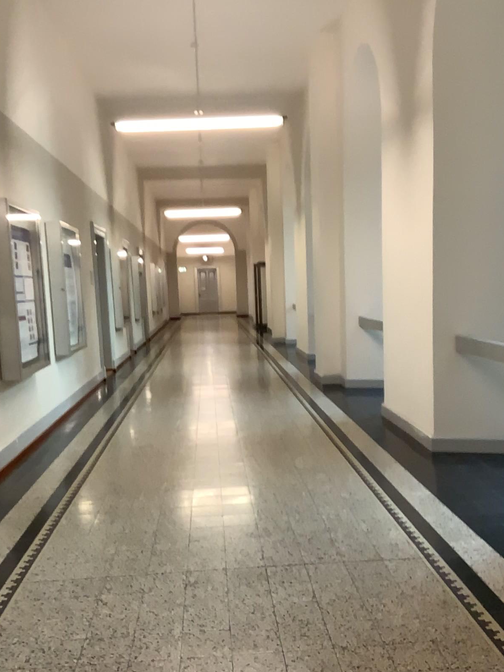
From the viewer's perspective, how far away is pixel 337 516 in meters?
4.06

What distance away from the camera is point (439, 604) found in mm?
2923

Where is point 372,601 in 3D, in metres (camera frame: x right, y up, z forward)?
(0.53, -1.18, 2.98)

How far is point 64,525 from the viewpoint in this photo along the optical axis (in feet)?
13.4

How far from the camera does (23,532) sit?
4.01 meters

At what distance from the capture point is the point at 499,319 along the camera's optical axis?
4.82 meters

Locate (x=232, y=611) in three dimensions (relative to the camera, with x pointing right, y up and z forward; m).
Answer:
(-0.09, -1.21, 2.94)

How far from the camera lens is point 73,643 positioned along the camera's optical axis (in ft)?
8.91

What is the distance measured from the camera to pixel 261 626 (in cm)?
279

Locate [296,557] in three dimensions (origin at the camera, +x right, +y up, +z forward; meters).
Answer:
(0.23, -1.15, 3.49)

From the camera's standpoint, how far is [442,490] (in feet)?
14.5

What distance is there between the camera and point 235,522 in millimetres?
4030
